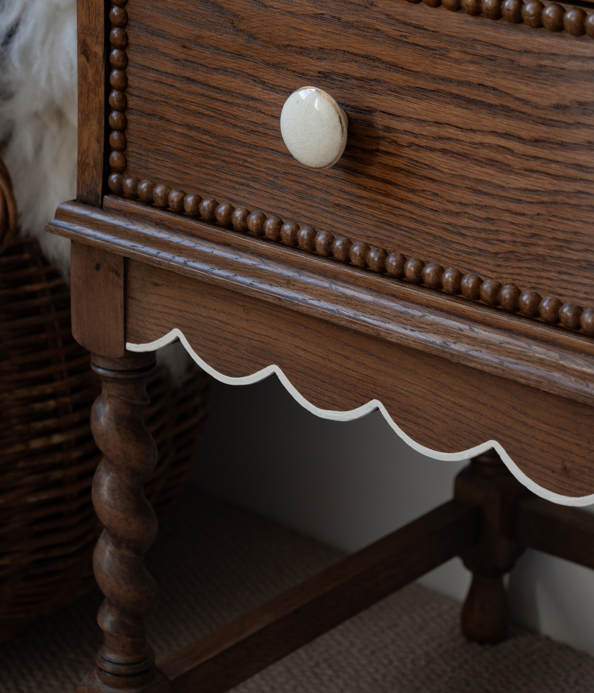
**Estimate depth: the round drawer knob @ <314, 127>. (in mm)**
The estimated depth of the round drawer knob @ <314, 127> from the camera is 573 mm.

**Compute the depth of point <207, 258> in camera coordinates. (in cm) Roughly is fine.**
From the viewpoint of this photo, point <207, 258> is 64 cm away.

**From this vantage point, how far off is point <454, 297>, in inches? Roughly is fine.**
From where the picture was taken, point <454, 297> is about 23 in away.

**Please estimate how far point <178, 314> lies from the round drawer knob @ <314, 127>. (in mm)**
The distance of point <178, 314> from the round drawer knob @ <314, 127> is about 154 mm.

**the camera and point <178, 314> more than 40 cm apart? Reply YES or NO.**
YES

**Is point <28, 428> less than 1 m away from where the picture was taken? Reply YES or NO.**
YES

